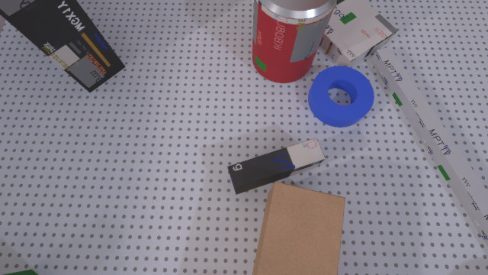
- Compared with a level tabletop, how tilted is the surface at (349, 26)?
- 0 deg
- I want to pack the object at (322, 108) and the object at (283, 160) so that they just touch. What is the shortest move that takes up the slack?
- 0.04 m
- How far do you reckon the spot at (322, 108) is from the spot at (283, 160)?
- 0.08 m
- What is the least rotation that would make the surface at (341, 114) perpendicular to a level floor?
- 90 deg
